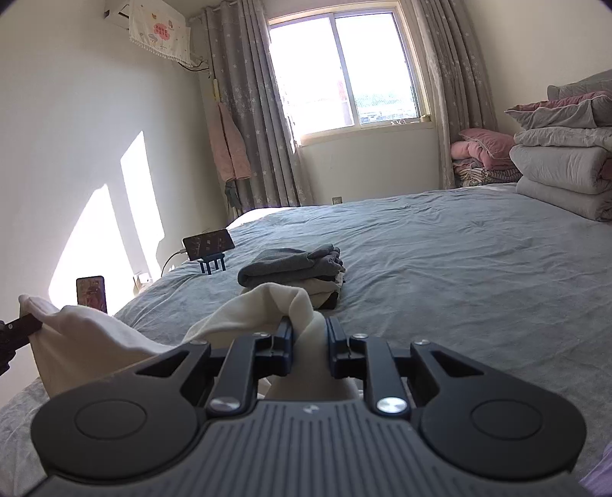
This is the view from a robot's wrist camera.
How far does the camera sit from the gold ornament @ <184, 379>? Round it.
There isn't a gold ornament in this view.
Find the grey bed and give the pixel.
<459, 267>
